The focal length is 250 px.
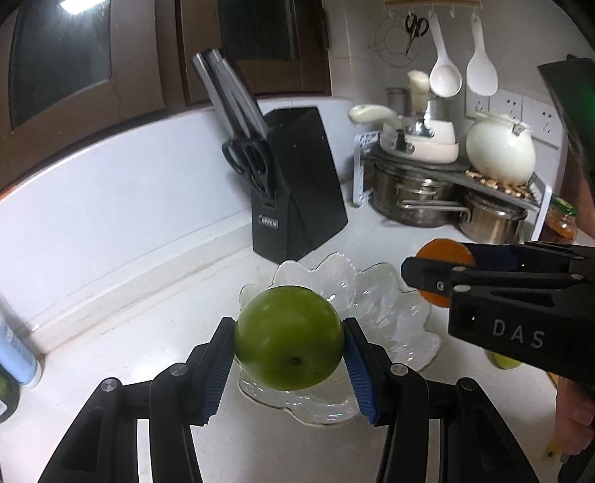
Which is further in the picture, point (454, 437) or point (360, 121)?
point (360, 121)

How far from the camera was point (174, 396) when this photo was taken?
0.055 meters

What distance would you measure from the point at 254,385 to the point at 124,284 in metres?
0.273

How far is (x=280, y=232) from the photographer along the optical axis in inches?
14.06

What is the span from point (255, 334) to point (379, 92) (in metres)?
0.623

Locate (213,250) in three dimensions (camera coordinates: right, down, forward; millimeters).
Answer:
(-140, 14, 395)

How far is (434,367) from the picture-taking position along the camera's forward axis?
211mm

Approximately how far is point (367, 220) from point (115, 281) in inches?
18.71

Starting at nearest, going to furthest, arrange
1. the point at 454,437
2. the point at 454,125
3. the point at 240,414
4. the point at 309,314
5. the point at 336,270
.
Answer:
the point at 454,437 < the point at 309,314 < the point at 240,414 < the point at 336,270 < the point at 454,125

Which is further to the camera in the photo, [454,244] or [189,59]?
[189,59]

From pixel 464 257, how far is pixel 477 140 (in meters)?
0.373

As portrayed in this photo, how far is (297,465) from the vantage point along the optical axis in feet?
0.464

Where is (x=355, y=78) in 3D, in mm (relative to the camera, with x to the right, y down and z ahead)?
(138, -384, 476)

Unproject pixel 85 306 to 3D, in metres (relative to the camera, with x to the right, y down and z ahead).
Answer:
(-0.322, 0.092, 0.262)

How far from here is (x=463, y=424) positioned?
0.140 feet

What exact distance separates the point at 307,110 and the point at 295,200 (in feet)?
0.426

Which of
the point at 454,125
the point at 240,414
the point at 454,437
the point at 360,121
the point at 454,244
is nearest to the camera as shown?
the point at 454,437

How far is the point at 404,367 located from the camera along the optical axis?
0.233 ft

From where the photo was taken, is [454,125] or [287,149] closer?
[287,149]

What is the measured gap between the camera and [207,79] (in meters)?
0.235

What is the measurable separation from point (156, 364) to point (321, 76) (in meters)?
0.646

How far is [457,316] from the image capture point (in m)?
0.070

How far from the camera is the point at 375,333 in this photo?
0.240m
